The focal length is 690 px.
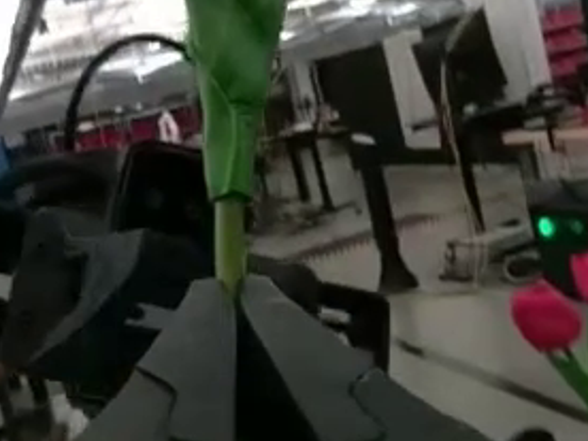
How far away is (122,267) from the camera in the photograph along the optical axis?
0.751 ft

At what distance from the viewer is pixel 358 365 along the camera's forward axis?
7.9cm

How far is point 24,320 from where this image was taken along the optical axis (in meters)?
0.23

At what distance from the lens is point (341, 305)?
0.941ft

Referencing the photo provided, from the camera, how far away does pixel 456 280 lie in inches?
203.10

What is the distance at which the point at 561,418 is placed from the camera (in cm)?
307.0

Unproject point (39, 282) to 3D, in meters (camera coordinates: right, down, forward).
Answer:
(-0.091, 0.023, 0.237)

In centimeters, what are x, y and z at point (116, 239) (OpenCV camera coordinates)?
(-6.4, 0.7, 24.0)

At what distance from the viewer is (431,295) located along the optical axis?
5073 mm

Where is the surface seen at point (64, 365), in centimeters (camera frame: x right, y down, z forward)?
(-7.7, 4.9, 22.2)

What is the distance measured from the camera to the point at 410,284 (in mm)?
5195

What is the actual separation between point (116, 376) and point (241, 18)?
144 millimetres

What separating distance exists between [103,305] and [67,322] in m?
0.02

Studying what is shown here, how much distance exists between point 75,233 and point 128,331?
0.188ft

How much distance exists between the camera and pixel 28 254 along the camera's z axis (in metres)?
0.24
